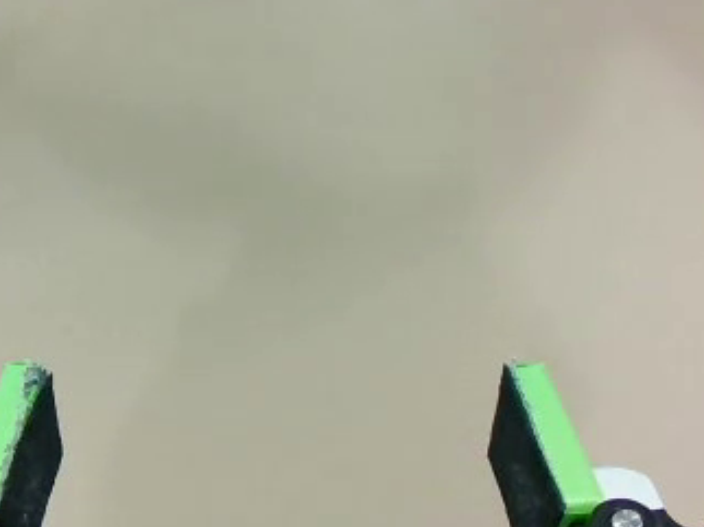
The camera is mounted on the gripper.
Prompt: Find which of pixel (84, 9) and pixel (672, 401) lies farther from the camera.
(A) pixel (672, 401)
(B) pixel (84, 9)
Response: B

Prompt: For this image, determine the depth of pixel (324, 466).
(A) 33.5 cm
(B) 78.6 cm
(C) 21.9 cm
(D) 51.3 cm
Response: A

Prompt: From where the camera sits, does pixel (7, 33) lie nearer than pixel (228, 302)?
(A) Yes
(B) No
Response: B

